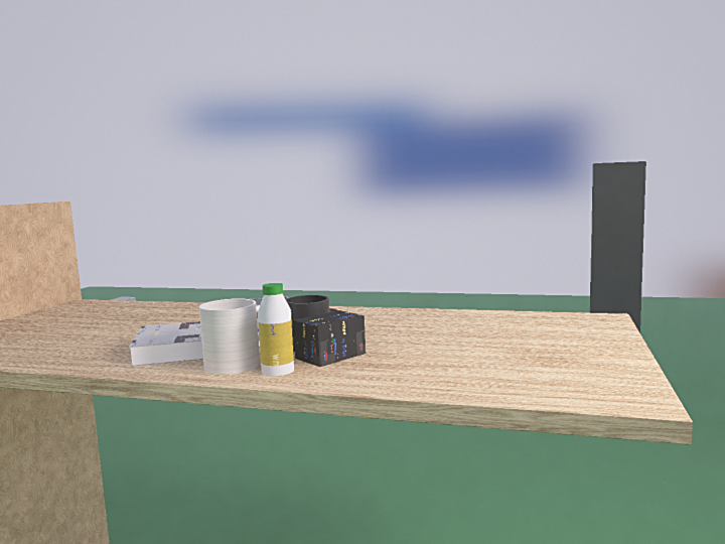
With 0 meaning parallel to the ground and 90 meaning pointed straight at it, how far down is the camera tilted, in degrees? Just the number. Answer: 9
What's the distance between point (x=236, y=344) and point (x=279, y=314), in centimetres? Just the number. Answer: 8.4
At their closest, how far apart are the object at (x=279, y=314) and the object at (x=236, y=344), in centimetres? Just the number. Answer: 1.6
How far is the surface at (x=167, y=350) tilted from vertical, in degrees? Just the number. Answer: 1
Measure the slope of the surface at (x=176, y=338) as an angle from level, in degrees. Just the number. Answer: 2
